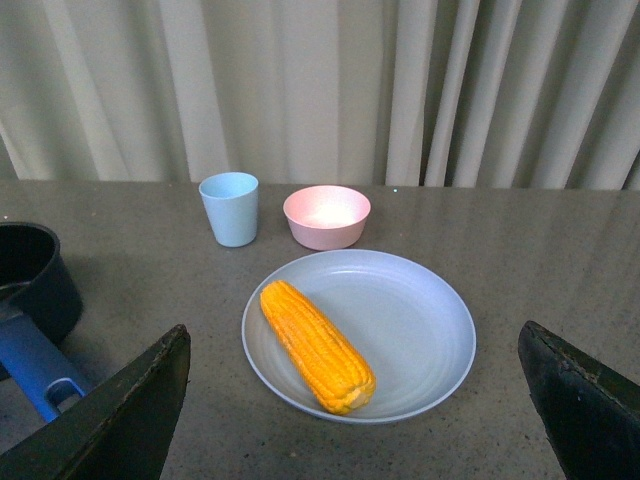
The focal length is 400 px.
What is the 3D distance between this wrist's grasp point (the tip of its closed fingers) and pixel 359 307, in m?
0.342

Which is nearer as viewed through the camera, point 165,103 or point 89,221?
point 89,221

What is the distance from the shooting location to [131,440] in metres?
0.073

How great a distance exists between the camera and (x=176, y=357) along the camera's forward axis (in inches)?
3.51

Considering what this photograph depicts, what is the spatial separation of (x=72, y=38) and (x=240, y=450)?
2.042ft

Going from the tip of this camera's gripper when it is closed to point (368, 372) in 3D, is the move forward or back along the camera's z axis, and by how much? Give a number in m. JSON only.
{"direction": "forward", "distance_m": 0.222}

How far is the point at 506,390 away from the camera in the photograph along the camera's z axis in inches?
13.99

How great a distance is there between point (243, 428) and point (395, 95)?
0.517 meters

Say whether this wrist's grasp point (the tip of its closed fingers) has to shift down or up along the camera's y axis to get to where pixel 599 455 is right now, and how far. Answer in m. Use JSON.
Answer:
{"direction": "down", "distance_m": 0.017}

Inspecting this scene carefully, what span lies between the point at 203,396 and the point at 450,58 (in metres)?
0.550

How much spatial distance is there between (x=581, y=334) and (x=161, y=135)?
2.239 ft

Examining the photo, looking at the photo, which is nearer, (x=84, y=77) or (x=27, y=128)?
(x=84, y=77)

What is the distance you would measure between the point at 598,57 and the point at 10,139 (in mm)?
956

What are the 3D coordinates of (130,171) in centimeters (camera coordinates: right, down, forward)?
(-34.4, -13.3, 71.8)

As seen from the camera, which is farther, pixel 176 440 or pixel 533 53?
pixel 533 53

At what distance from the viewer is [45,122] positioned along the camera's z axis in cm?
69.5

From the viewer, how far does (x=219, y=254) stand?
531 mm

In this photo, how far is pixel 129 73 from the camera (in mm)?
616

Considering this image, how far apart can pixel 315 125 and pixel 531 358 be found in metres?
0.595

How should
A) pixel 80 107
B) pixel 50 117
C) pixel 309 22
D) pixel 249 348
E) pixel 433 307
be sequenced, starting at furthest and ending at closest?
pixel 50 117 > pixel 80 107 > pixel 309 22 > pixel 433 307 > pixel 249 348

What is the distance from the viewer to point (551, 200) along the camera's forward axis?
662 millimetres

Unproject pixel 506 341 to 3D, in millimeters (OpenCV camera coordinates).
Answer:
(190, 99, 404)

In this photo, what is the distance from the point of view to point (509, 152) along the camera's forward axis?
669 mm

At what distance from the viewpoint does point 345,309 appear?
0.434 metres

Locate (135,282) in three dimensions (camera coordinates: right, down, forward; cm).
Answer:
(-22.5, 4.6, 48.2)

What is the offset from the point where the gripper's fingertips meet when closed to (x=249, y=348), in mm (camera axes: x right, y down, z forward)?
(-72, 71, 259)

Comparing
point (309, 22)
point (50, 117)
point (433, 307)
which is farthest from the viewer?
point (50, 117)
